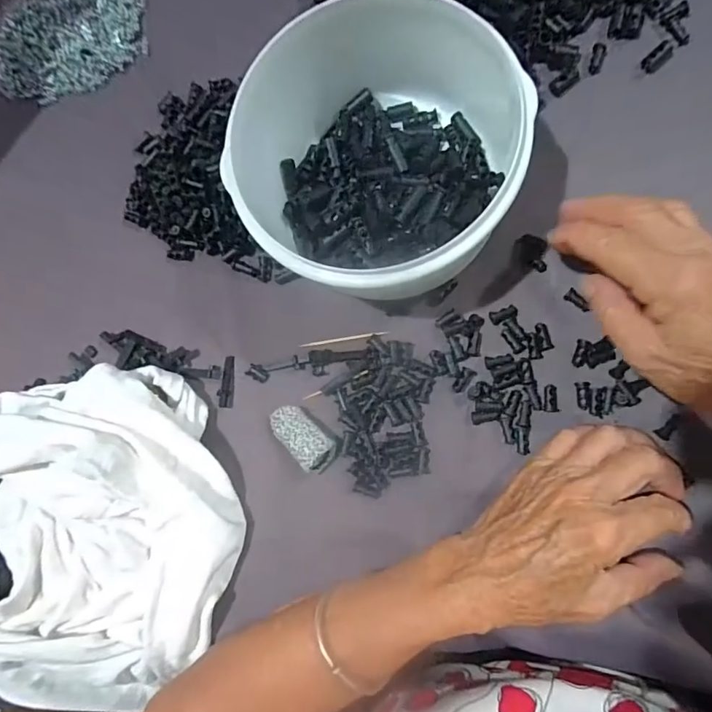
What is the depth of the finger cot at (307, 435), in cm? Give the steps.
Opposite edges: (275, 410), (329, 464)
Actual span ≈ 5.0 cm
Apparent span = √((329 - 275)² + (464 - 410)²) = 76 px
Focal length ≈ 470 px
Depth = focal length · actual span / apparent span = 470 · 5.0 / 76 = 30.9 cm
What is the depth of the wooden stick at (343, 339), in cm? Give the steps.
Opposite edges: (300, 347), (387, 332)
Actual span ≈ 5.9 cm
Apparent span = √((387 - 300)² + (347 - 332)²) = 88 px
Depth = focal length · actual span / apparent span = 470 · 5.9 / 88 = 31.5 cm
